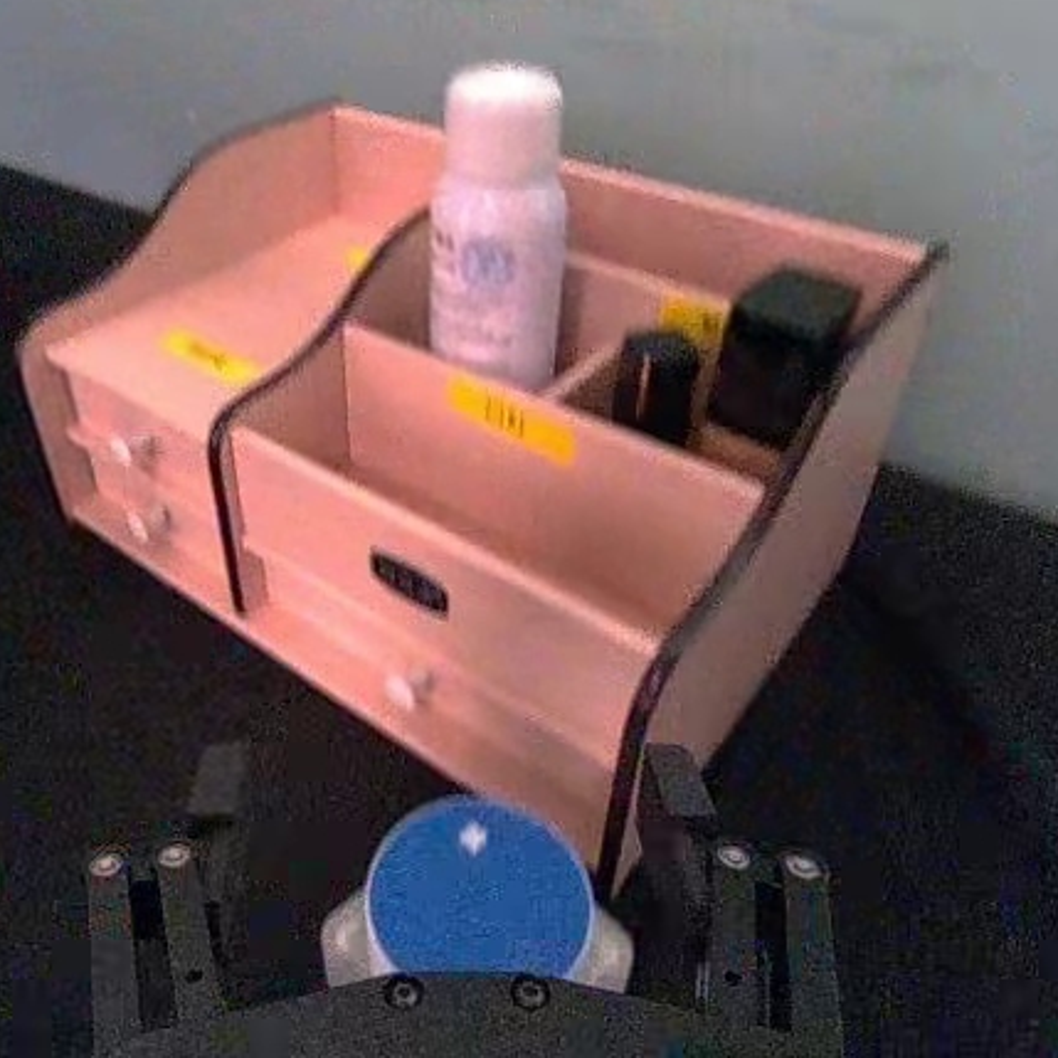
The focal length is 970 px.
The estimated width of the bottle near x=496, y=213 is 4.1 centimetres.
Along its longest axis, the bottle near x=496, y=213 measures 9.7 centimetres.
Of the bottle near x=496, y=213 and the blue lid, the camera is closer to the blue lid.
